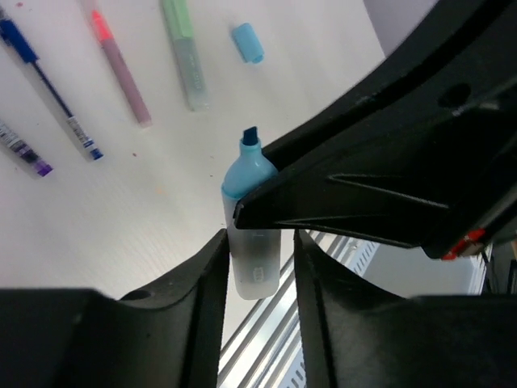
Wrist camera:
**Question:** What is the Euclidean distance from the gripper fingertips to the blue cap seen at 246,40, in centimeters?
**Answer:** 30.0 cm

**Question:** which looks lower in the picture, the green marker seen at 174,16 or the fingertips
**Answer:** The fingertips

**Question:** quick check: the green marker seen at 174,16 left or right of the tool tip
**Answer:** Left

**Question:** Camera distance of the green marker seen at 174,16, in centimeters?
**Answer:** 31.7 cm

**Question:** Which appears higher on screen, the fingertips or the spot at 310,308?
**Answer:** The fingertips

